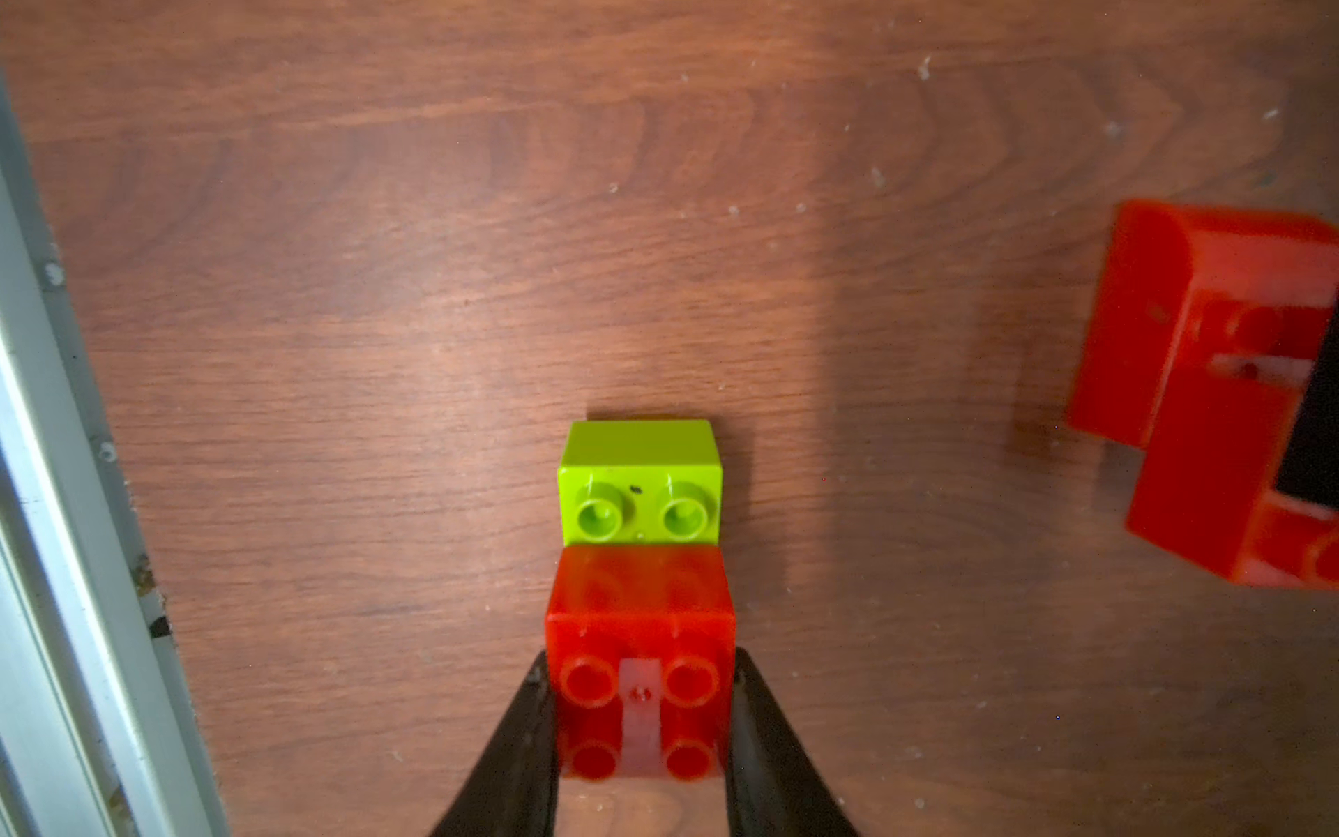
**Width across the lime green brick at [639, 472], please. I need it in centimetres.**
3.1 cm

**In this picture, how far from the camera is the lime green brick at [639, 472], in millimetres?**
90 mm

